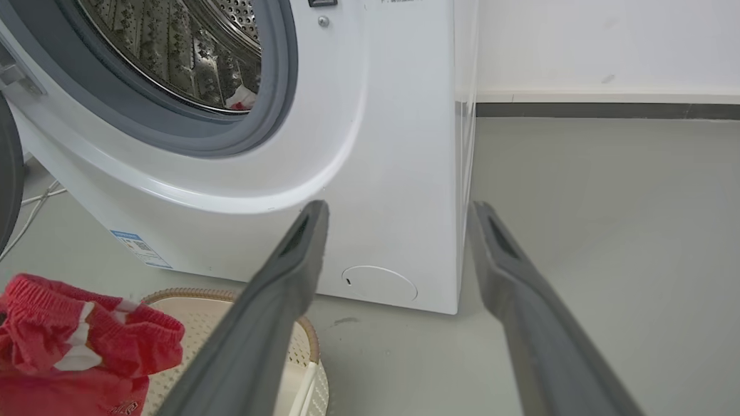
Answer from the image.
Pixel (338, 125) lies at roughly 34.3 centimetres from the camera.
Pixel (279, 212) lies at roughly 44.8 centimetres from the camera.
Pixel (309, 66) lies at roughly 30.9 centimetres from the camera.
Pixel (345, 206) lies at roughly 40.7 centimetres from the camera.
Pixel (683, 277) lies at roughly 53.0 centimetres from the camera.
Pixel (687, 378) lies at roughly 44.0 centimetres from the camera.
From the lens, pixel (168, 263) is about 67.8 centimetres away.
